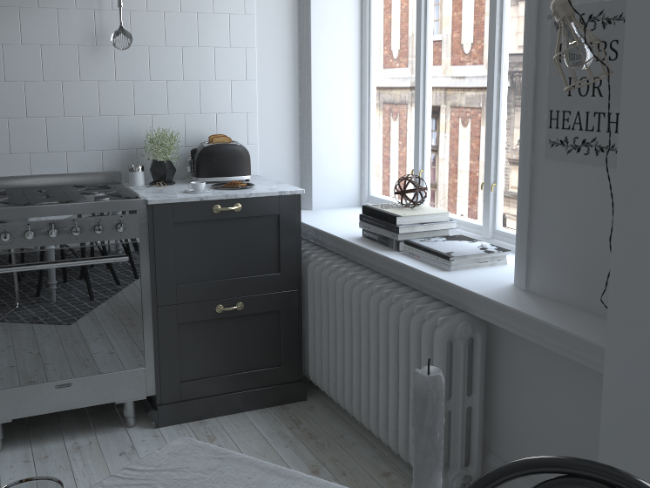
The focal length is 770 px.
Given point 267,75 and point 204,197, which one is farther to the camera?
point 267,75

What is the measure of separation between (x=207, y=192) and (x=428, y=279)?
117cm

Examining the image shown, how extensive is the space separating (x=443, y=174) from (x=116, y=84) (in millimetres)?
1635

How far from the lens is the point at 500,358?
9.04ft

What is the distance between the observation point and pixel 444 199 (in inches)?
142

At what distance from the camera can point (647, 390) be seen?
6.12 ft

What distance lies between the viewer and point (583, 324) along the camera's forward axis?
2214mm

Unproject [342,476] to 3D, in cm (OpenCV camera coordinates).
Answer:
(7, 91, 306)

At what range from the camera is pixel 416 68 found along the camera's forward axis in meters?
3.67

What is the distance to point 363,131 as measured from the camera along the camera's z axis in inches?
166

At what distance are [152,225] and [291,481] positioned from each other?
2.14 m

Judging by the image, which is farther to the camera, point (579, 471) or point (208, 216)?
point (208, 216)

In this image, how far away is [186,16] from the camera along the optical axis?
380 centimetres

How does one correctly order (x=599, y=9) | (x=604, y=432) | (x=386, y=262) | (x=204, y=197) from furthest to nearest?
(x=204, y=197) > (x=386, y=262) > (x=599, y=9) > (x=604, y=432)

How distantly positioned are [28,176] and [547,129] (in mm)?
2421

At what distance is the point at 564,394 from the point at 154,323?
5.81ft

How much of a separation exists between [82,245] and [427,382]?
9.11 ft

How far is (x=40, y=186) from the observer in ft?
12.0

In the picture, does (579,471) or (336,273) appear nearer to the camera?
(579,471)

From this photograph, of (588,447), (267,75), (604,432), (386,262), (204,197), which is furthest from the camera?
(267,75)

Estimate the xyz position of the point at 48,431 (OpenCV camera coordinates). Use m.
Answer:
(-1.23, 0.83, 3.44)

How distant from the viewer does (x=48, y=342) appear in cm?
322

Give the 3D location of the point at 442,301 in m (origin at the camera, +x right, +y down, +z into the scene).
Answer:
(0.43, 0.21, 2.84)
